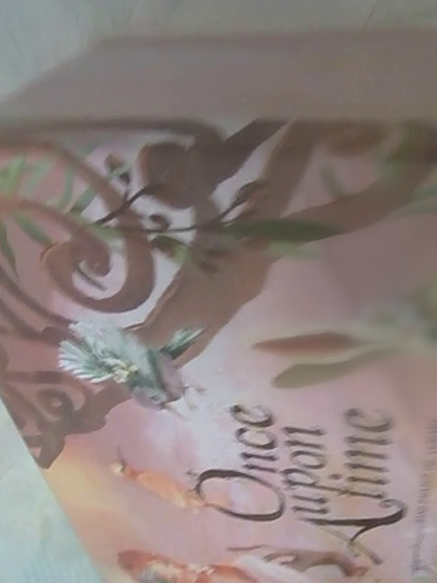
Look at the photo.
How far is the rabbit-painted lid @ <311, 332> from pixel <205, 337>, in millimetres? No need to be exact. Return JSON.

{"answer_mm": 24}

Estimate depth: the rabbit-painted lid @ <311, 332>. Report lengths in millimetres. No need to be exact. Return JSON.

{"answer_mm": 115}

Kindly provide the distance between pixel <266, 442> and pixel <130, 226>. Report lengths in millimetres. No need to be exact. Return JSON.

{"answer_mm": 68}

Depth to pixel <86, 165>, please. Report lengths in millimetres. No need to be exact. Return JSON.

{"answer_mm": 106}

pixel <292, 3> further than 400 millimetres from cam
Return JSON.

{"answer": false}

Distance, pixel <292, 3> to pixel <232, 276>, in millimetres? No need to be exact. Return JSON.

{"answer_mm": 91}

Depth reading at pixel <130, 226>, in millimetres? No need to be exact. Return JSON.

{"answer_mm": 111}

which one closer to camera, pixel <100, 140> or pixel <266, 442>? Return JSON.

{"answer": "pixel <100, 140>"}

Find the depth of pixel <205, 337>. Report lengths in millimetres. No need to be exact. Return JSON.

{"answer_mm": 125}

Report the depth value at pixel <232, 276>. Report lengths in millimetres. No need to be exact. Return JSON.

{"answer_mm": 112}

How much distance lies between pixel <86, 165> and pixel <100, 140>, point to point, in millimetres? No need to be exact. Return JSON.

{"answer_mm": 6}

